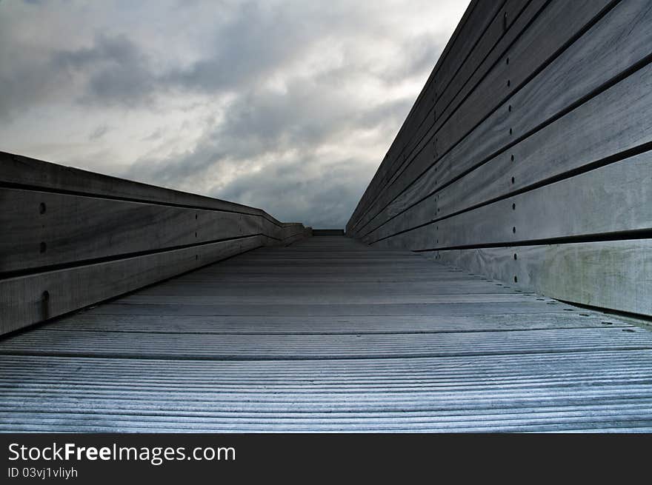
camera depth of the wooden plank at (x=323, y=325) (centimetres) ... 96.6
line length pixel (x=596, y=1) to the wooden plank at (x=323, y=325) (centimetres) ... 89.8
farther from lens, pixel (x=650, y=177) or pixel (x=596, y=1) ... pixel (x=596, y=1)
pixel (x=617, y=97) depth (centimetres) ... 92.5
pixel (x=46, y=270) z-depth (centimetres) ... 98.4
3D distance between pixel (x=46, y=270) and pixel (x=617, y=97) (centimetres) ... 122.5
